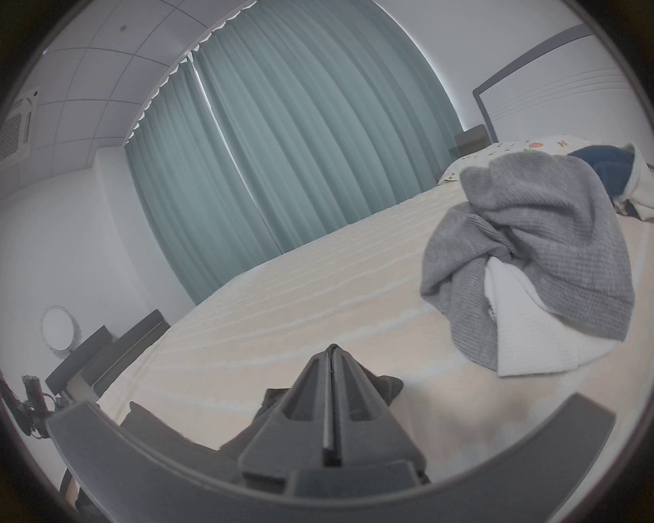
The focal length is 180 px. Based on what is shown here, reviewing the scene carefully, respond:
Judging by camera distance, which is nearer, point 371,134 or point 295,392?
point 295,392

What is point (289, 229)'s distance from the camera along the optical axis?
1389 mm

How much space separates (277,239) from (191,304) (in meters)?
1.685

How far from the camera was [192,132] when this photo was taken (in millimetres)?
1182

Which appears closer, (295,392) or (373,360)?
(295,392)

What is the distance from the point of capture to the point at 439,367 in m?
0.119

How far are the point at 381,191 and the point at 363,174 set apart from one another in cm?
17.7

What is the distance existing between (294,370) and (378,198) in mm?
1239

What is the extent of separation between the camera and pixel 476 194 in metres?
0.146

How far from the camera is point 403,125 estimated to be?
1012 mm

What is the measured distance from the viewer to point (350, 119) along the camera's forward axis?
3.408ft

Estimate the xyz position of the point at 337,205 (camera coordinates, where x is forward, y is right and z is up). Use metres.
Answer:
(1.269, 0.080, 0.409)

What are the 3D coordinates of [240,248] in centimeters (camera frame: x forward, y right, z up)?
(155.0, -80.1, 12.4)

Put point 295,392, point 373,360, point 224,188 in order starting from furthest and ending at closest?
point 224,188 > point 373,360 > point 295,392

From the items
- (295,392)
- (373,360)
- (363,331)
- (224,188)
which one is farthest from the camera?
(224,188)

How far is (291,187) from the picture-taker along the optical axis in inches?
50.30

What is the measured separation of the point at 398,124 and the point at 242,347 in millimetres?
1504

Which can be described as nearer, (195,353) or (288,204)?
(195,353)

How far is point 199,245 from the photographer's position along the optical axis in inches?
65.11

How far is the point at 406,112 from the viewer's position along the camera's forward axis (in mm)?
972

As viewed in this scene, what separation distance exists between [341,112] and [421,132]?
1.952 feet

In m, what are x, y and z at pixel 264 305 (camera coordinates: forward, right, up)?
(0.438, -0.159, -0.114)

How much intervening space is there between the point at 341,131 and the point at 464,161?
2.728 feet
